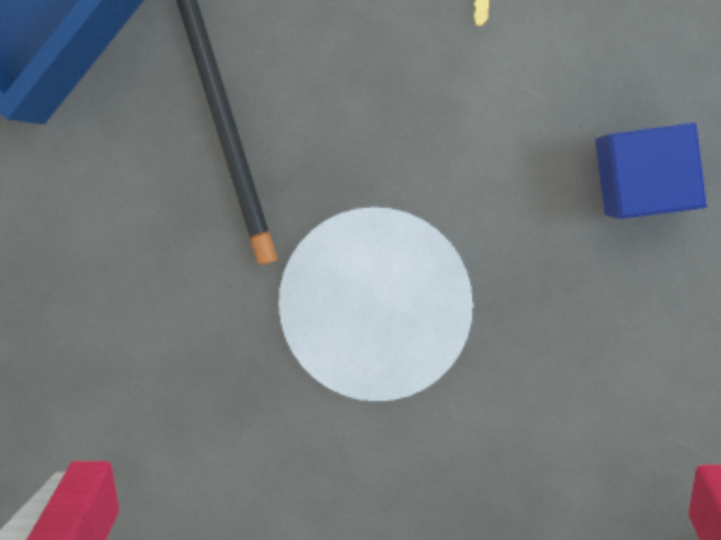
depth from camera for the coaster at (x=376, y=303)
Report lengths in mm. Number only.
Answer: 344
Report the depth value at the block at (x=651, y=171). Report lengths in mm. Number only.
Answer: 295
How much distance separates the camera from the spot at pixel (x=73, y=383) in mm? Number only.
Answer: 371
What depth would a depth sensor at the camera report for the pen at (x=225, y=123) in mm? Number only.
Answer: 339
Find the distance between the spot at pixel (x=255, y=167) and the camera. Report lengths in mm. Number only.
Answer: 348
From where this photo was taken, how far away is the spot at pixel (x=393, y=75) in mm? Number only.
Answer: 336
Checking: how far is the spot at pixel (x=471, y=388) from my camera right now in mm? Number only.
Answer: 347
i need the depth for the spot at pixel (x=513, y=91)
Report lengths in mm. Number only.
Answer: 330
